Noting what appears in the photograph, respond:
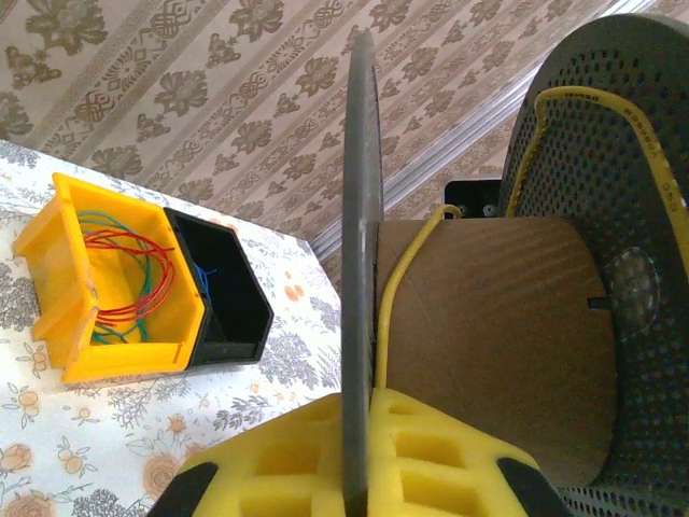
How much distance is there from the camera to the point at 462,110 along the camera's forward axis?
35.11 inches

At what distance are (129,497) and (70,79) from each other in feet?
1.35

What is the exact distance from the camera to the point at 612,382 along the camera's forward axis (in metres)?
0.11

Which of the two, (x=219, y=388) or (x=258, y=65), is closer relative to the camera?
(x=219, y=388)

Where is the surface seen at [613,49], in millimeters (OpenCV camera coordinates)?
(71, -56, 111)

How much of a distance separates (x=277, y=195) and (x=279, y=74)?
0.28 m

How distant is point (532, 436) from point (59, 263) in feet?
1.26

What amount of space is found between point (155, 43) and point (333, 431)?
0.51 meters

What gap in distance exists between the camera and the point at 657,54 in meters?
0.10

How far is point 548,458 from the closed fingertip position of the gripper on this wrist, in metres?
0.06

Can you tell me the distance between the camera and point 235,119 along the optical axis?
599mm

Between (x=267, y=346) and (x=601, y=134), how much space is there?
0.56 m

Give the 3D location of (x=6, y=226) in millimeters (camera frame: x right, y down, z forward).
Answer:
(-322, -31, 392)

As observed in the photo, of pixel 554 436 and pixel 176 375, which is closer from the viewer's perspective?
pixel 554 436

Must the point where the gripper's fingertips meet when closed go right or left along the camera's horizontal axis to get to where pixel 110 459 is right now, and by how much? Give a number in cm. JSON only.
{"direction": "left", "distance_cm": 19.6}

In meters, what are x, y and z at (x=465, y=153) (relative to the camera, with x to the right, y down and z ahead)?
(0.267, -0.240, 0.951)

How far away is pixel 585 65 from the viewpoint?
4.85 inches

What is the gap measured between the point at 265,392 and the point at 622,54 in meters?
0.53

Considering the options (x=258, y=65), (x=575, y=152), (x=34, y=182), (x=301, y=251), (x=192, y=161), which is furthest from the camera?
(x=301, y=251)

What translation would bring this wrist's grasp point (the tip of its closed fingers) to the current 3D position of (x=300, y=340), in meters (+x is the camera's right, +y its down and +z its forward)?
(-0.082, 0.104, 0.620)

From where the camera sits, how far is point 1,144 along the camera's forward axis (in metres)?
0.45

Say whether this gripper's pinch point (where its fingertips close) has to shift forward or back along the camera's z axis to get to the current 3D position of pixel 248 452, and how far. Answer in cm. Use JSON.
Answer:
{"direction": "back", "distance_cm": 2.7}

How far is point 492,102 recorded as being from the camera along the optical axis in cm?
91.1

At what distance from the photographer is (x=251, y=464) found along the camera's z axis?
0.06 m

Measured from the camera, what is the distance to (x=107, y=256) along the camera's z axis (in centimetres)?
46.5

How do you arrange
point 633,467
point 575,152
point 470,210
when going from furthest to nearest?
point 470,210, point 575,152, point 633,467

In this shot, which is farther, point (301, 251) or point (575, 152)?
point (301, 251)
